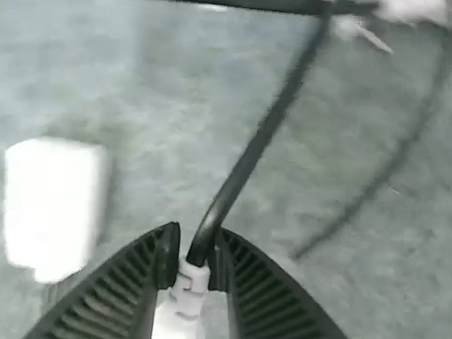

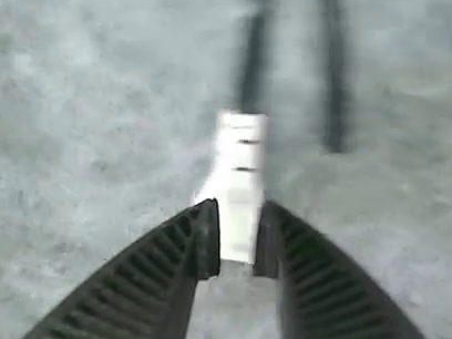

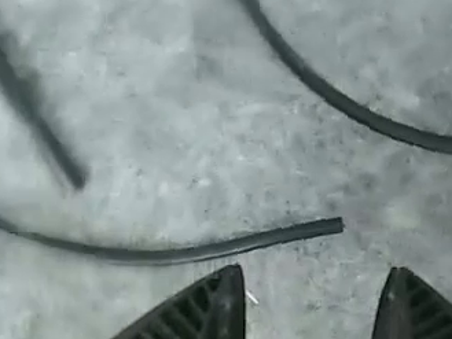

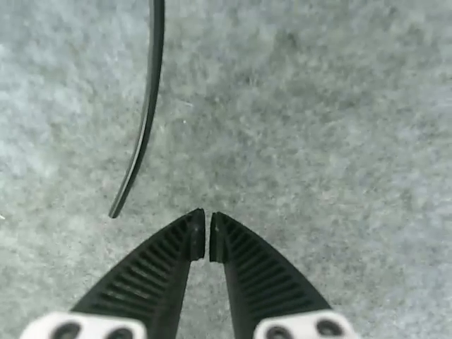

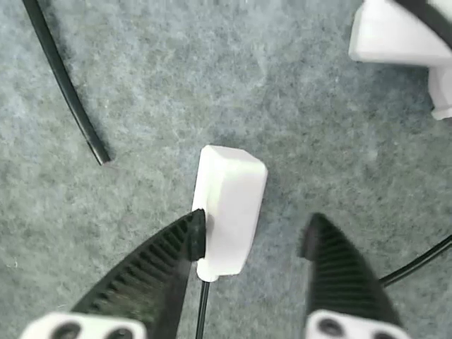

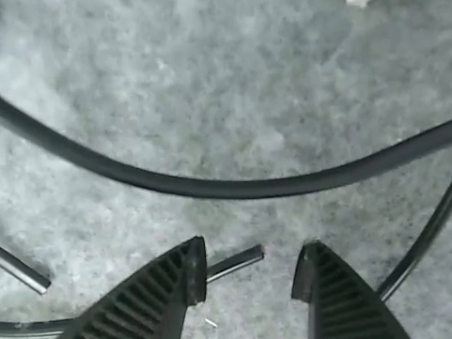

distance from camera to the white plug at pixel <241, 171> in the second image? 13.4 cm.
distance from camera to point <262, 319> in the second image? Depth: 15.4 cm.
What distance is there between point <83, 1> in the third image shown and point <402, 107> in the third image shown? About 8.4 cm, straight-line.
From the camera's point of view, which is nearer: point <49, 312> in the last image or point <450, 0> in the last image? Point <450, 0> in the last image is the nearer one.
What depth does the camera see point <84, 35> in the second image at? Approximately 12.8 cm.
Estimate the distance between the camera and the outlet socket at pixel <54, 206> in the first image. The camera is 15.3 cm from the outlet socket at pixel <54, 206> in the first image.
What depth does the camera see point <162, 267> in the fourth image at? I'd estimate 9.5 cm.
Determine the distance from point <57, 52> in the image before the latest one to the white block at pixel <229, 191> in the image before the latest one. approx 9.4 cm
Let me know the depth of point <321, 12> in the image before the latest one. It's about 13.5 cm away.
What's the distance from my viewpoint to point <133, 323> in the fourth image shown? It's roughly 7.3 cm from the lens.
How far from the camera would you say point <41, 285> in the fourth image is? Maybe 14.0 cm.
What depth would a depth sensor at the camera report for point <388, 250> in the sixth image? 12.3 cm.
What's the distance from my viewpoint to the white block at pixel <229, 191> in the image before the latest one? Roughly 11.8 cm from the viewpoint.
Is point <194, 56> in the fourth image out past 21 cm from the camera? no
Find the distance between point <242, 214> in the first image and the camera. Point <242, 214> in the first image sits about 17.5 cm away.
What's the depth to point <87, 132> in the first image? Its depth is about 16.8 cm.
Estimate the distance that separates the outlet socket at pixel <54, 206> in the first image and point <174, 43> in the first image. About 7.7 cm apart.
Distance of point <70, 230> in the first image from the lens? The camera is 15.5 cm from point <70, 230> in the first image.
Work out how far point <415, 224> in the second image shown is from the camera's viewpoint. The camera is 14.0 cm from point <415, 224> in the second image shown.
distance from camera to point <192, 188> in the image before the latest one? The camera is 14.9 cm from point <192, 188> in the image before the latest one.
